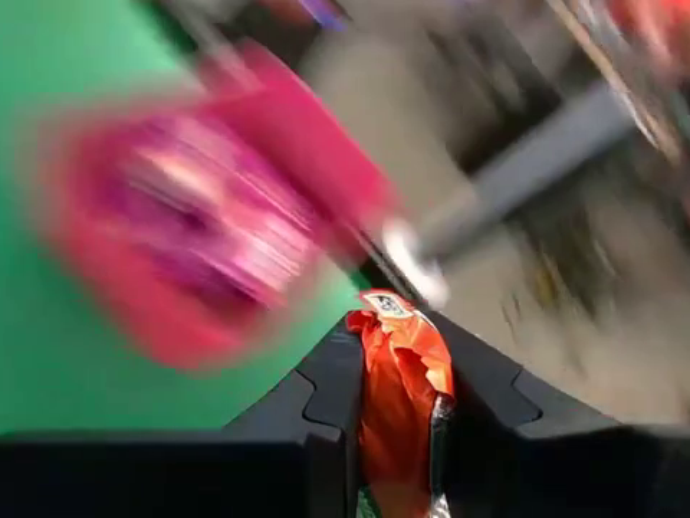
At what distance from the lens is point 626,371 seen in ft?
8.67

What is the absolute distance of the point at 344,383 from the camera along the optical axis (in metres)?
0.07

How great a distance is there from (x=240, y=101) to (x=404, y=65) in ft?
8.98

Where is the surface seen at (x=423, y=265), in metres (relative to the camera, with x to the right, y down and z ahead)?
(0.322, 0.027, 1.912)

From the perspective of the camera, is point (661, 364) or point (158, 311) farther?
point (661, 364)

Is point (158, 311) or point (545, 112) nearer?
point (158, 311)

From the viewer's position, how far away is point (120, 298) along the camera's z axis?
23.1 centimetres

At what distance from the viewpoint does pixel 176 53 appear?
1.206 feet

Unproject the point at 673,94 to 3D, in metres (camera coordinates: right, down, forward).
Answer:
(1.674, -0.838, 2.312)

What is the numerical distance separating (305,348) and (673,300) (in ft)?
11.47

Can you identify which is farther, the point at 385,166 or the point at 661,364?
the point at 661,364

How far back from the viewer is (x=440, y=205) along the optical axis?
2234 mm

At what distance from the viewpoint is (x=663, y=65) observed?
227.2 centimetres

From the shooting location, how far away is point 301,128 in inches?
13.39

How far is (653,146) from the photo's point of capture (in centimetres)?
246.5

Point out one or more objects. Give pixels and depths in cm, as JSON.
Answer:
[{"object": "orange-red candy packet", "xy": [398, 386], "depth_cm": 7.6}]

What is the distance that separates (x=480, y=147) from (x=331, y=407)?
274.5cm

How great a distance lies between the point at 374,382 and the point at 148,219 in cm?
20.5
